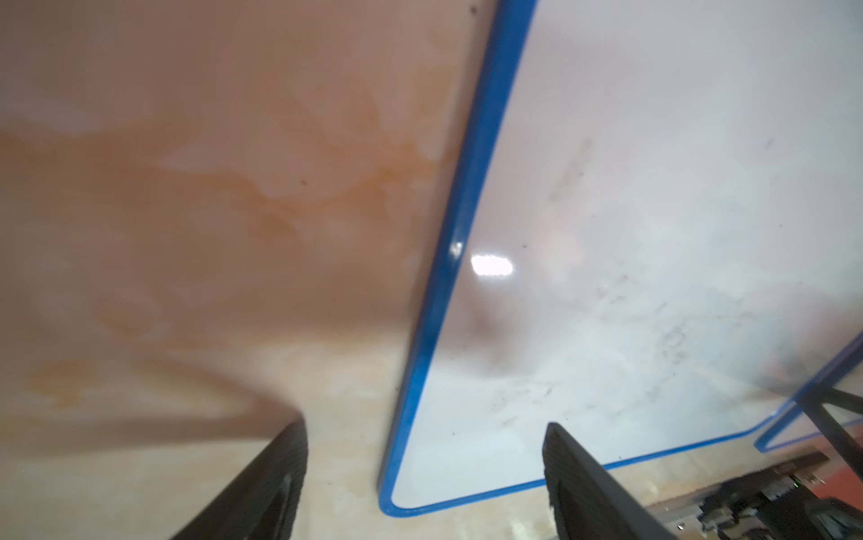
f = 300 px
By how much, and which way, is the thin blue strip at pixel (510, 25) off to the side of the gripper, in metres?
That's 0.015 m right.
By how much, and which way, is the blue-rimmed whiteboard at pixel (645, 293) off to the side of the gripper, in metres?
That's 0.078 m right.
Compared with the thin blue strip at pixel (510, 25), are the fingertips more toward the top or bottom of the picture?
The fingertips are nearer the bottom of the picture than the thin blue strip at pixel (510, 25).
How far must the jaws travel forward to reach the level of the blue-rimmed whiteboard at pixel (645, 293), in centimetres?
Something like 3.0 cm.
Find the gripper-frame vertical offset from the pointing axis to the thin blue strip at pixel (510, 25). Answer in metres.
You'd move 0.100 m up.
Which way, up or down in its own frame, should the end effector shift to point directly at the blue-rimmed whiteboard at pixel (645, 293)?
Shift up.
